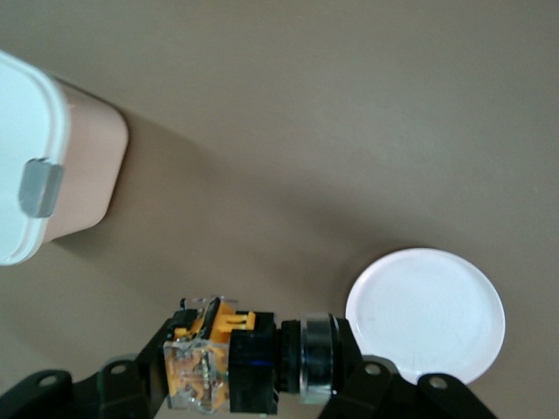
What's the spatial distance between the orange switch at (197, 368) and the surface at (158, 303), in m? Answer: Just about 0.445 m.
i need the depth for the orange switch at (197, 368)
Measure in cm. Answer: It's about 12.5 cm away.
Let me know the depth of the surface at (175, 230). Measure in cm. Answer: 51.0 cm or so.
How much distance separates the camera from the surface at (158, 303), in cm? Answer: 53.0 cm or so.
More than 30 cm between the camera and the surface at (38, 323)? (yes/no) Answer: yes
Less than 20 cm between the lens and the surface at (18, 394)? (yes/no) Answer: yes
